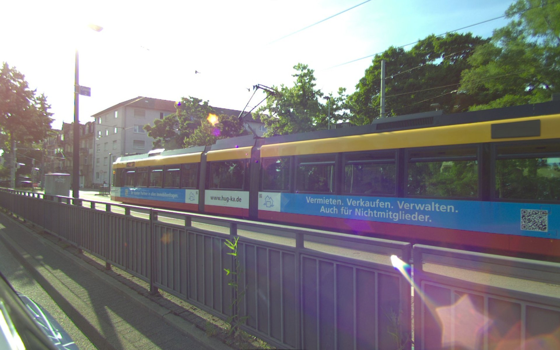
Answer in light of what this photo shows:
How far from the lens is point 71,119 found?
578cm

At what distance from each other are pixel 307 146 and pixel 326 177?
9.19ft

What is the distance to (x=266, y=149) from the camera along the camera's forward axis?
10.8 m

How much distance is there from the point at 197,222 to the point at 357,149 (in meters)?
6.98

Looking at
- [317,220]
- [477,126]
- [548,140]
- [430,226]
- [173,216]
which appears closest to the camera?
[548,140]

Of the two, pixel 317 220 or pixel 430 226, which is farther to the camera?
pixel 317 220

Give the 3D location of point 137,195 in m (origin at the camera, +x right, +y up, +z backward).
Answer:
(-8.49, -1.27, -17.83)

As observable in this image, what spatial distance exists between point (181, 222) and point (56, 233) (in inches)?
221

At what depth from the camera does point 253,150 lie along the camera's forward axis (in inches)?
443

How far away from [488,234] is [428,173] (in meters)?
3.24

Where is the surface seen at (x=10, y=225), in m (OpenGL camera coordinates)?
(-8.44, -1.58, -9.26)

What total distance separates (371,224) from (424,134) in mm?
2622

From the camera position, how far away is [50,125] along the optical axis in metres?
12.9

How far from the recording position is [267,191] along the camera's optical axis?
417 inches

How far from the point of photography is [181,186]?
1451cm

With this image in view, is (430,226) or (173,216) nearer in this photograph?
(430,226)

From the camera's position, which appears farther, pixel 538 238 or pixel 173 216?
pixel 173 216

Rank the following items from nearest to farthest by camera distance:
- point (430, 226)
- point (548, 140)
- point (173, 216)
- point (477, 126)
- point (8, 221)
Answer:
1. point (548, 140)
2. point (477, 126)
3. point (430, 226)
4. point (8, 221)
5. point (173, 216)

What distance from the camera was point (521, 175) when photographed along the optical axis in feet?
20.2

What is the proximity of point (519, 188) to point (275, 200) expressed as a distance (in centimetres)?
663

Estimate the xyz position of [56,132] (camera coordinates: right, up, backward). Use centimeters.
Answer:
(-1013, 185, -1347)

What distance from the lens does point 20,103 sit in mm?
12855

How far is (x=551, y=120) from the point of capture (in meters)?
5.64
